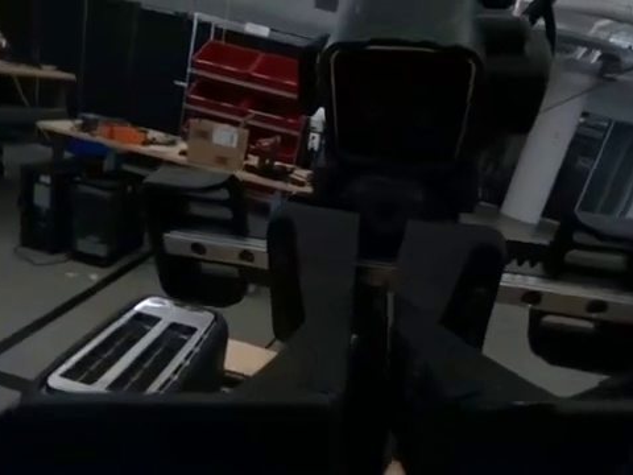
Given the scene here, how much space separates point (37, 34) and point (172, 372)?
4211mm

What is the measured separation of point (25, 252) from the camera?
8.341 feet

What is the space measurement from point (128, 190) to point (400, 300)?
9.123 ft

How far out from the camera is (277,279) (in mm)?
143

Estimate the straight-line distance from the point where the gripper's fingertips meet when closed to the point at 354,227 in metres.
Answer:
0.04

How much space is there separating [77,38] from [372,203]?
4.28 metres

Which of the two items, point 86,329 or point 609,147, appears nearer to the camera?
point 86,329

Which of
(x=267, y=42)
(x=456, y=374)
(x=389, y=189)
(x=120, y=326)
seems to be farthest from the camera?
(x=267, y=42)

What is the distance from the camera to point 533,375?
258.8 cm

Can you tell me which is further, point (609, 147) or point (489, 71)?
point (609, 147)

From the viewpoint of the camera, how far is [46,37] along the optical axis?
140.37 inches

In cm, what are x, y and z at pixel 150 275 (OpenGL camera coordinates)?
(-100.9, -23.0, -263.8)

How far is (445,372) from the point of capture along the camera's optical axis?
0.215ft

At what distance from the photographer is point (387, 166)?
0.522ft

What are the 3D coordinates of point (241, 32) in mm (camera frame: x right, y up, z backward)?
(-623, 1722, -3607)

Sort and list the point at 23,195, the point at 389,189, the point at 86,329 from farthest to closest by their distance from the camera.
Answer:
the point at 23,195 > the point at 86,329 > the point at 389,189

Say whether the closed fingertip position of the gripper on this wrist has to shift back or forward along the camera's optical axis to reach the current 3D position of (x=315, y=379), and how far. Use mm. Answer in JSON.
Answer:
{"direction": "back", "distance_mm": 46}

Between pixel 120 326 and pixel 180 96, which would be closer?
pixel 120 326

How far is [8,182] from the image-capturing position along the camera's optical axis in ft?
11.55

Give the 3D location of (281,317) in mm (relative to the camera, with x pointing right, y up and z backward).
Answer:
(-12, -27, -145)

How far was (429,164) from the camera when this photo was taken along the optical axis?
0.16m

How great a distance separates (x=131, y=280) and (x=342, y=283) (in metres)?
2.65

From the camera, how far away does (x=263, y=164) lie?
260.7 centimetres

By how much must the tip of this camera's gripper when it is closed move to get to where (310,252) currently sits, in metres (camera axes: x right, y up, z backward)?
(-0.016, 0.015, -0.028)

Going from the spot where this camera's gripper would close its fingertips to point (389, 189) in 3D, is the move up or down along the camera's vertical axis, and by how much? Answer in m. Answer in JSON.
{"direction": "up", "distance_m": 0.038}

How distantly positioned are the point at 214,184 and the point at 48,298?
242.1cm

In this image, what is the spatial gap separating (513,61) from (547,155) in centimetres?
552.4
